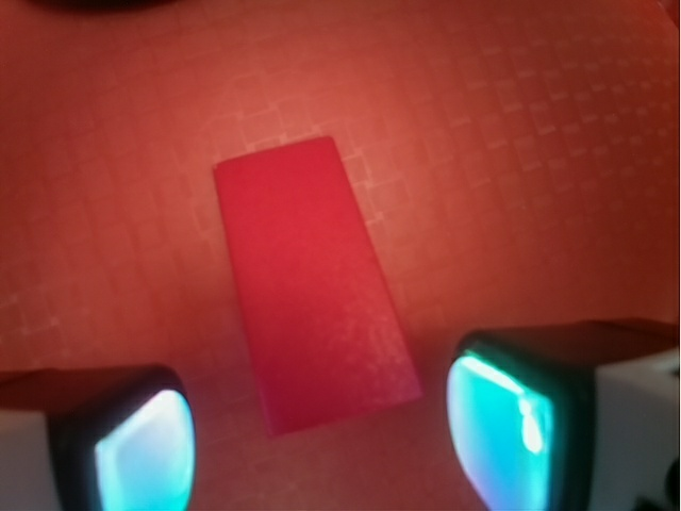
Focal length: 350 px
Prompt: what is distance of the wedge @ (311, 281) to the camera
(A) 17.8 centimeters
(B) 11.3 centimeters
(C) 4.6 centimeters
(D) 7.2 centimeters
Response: (D)

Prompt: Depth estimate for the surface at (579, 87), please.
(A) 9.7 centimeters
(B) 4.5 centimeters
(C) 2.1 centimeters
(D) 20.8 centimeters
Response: (A)

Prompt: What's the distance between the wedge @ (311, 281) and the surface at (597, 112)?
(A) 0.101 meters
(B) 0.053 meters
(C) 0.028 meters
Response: (A)

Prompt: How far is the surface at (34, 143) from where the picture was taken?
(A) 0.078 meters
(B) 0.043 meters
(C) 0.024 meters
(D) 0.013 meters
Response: (A)

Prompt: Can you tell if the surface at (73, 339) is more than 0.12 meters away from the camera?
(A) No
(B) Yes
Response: (A)

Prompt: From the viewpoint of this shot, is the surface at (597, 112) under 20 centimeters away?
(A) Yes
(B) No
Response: (A)

